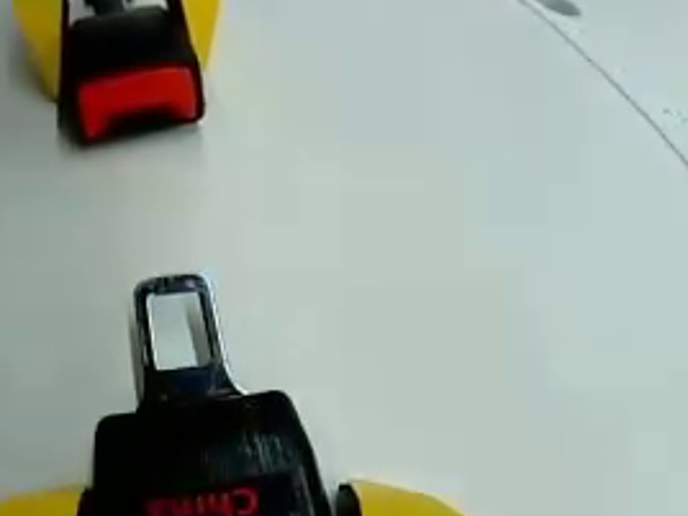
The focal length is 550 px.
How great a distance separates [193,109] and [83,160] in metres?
0.046

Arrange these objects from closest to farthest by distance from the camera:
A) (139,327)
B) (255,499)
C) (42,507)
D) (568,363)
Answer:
(42,507) → (255,499) → (139,327) → (568,363)

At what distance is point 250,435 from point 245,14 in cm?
22.8

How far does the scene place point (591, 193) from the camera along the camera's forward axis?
221 mm

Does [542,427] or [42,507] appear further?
[542,427]

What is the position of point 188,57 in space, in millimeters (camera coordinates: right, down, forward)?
(-53, -72, 180)

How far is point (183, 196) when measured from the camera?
0.586 feet

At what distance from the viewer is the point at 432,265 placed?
17.9 centimetres

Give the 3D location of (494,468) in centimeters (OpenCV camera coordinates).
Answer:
(4.4, 5.7, 14.0)

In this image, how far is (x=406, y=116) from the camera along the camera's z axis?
228mm

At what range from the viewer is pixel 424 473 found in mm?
136

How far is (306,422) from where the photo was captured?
0.138 m

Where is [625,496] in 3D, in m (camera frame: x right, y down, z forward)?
(0.092, 0.070, 0.140)

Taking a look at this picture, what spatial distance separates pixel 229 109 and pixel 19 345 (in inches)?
4.95

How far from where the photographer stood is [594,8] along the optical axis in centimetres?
37.6

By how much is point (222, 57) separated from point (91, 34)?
0.066 m

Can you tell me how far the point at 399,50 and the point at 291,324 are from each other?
0.170 metres

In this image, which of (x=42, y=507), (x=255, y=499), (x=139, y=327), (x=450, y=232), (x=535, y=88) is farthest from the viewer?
(x=535, y=88)

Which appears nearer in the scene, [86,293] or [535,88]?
[86,293]

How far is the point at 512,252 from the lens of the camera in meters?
0.190

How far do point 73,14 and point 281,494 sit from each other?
26.8cm

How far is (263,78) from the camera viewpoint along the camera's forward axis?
0.229 m

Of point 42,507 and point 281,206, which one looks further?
point 281,206
